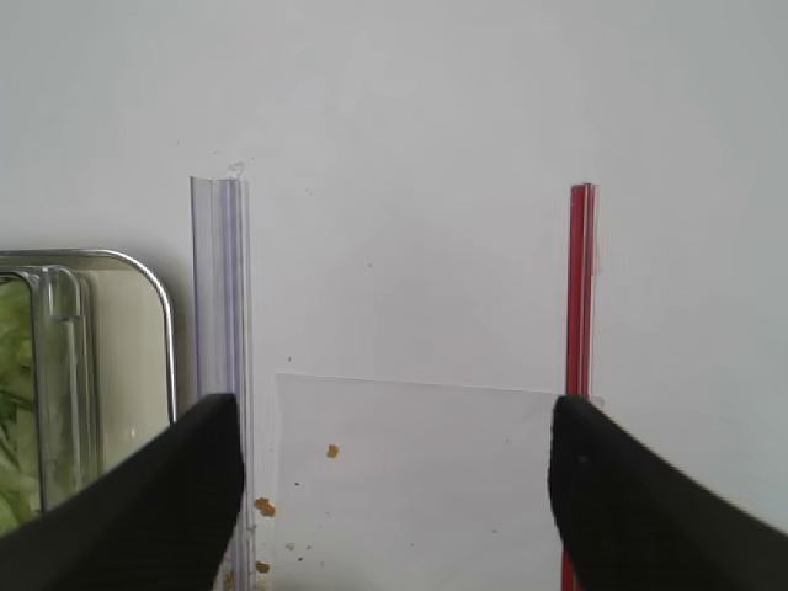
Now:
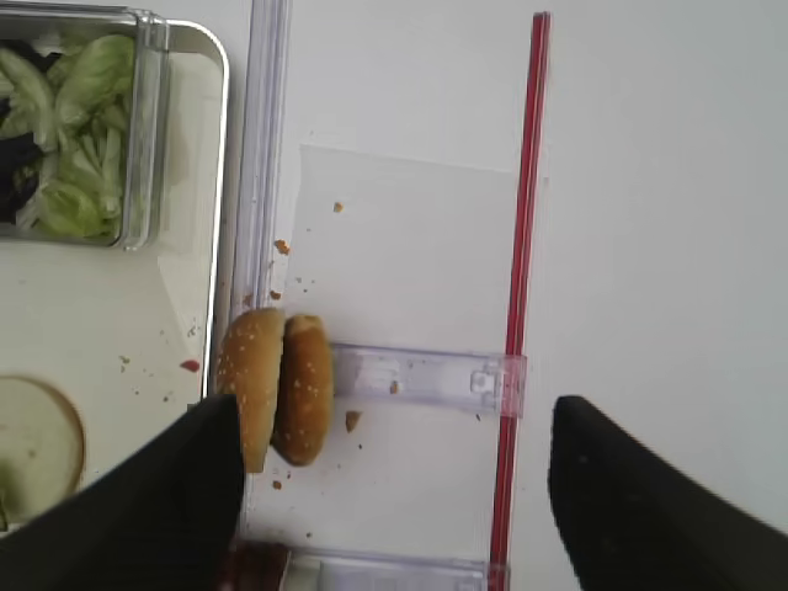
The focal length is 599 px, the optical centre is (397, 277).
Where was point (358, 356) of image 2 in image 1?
out of view
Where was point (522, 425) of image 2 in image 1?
out of view
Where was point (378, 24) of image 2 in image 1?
[365, 212]
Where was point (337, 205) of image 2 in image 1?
[332, 448]
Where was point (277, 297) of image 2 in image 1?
[265, 569]
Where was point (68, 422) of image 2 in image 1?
out of view
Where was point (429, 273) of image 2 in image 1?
[456, 526]
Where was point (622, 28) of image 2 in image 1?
[693, 197]
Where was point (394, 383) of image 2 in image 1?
out of view
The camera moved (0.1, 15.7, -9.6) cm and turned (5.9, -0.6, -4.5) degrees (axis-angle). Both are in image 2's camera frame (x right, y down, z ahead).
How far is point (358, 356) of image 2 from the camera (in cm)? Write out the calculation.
Same point in image 1: out of view, so can't triangulate
Depth by eye ≈ 38.0 cm
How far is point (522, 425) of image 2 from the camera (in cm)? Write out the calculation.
Same point in image 1: out of view, so can't triangulate
Depth by eye ≈ 37.6 cm
